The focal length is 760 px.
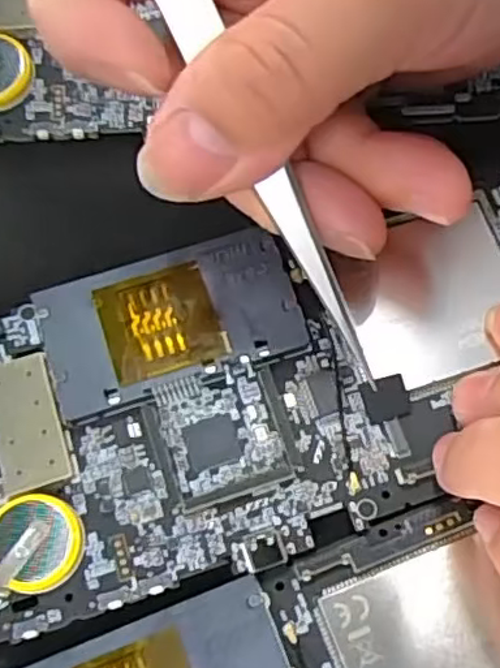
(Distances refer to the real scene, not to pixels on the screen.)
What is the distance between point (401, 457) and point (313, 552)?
28 millimetres

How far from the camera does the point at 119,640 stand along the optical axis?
153 mm

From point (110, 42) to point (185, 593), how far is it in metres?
0.107

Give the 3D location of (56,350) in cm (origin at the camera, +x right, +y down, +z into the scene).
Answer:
(-4.3, 0.4, 17.5)

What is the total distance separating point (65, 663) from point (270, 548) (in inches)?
1.84

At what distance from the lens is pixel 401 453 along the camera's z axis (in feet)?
0.540

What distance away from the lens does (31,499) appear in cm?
16.2

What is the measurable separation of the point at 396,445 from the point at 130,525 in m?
0.060

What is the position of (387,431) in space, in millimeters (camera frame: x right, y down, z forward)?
(31, 22, 167)

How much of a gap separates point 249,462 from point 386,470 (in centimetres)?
3.0

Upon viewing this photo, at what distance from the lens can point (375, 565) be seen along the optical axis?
0.503 ft

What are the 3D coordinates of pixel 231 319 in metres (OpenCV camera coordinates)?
(-0.004, -0.003, 0.175)

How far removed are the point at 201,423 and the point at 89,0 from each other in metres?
0.085

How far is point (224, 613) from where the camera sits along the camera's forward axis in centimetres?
15.3

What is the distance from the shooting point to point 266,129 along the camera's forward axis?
0.457 ft

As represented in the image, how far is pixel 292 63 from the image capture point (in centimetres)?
13.2

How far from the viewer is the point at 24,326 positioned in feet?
0.593

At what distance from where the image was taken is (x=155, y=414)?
0.171m
